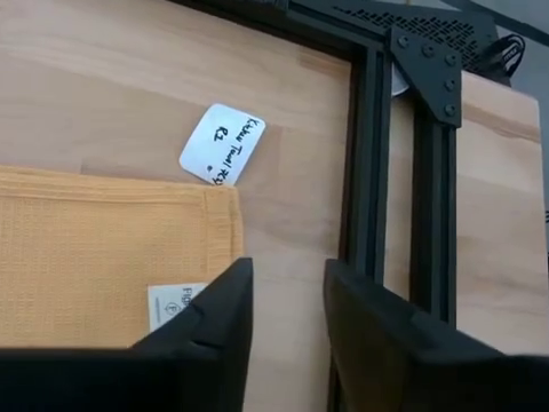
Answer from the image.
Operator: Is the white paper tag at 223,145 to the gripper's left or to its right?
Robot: Left
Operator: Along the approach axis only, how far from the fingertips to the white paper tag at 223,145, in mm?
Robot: 121 millimeters
